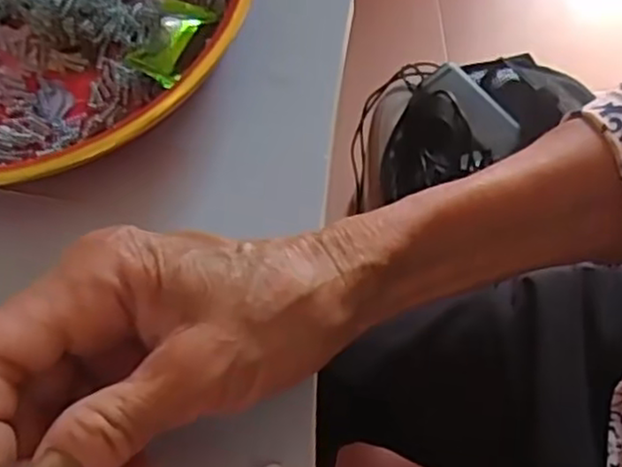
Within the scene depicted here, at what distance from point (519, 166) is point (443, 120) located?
16.07 inches

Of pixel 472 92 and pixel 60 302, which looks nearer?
pixel 60 302

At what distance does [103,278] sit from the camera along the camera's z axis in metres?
0.204

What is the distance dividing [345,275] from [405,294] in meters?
0.032

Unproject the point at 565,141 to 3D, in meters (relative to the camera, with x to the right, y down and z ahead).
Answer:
(0.099, -0.036, 0.268)

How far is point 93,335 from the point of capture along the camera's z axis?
208mm

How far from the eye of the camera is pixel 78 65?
1.068 feet

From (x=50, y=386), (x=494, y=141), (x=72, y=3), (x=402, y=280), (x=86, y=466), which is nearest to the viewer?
(x=86, y=466)

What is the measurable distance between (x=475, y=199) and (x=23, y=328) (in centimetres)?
15.2

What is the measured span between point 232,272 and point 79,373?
6.1cm

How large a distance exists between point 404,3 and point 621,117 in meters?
1.185

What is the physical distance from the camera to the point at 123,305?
209 mm

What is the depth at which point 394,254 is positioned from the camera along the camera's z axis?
23.2 centimetres

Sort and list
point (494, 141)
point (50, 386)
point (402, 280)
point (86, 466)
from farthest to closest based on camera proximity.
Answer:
1. point (494, 141)
2. point (402, 280)
3. point (50, 386)
4. point (86, 466)

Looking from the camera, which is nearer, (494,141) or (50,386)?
(50,386)

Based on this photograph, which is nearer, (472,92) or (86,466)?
(86,466)

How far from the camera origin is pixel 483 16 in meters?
1.490

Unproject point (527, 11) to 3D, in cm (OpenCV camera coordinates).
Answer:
(47.4, -48.3, 152.5)

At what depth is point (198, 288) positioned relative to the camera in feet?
0.671

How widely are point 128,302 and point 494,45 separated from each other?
1.418 m

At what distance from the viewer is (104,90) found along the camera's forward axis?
0.317 m

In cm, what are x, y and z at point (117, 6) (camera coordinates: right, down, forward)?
(-8.7, -10.3, 32.9)

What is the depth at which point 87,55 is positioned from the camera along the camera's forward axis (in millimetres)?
326
